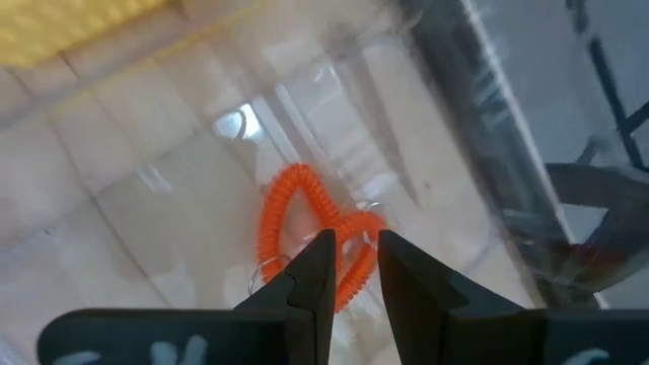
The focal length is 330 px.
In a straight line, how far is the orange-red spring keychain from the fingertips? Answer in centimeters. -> 5.1 cm.
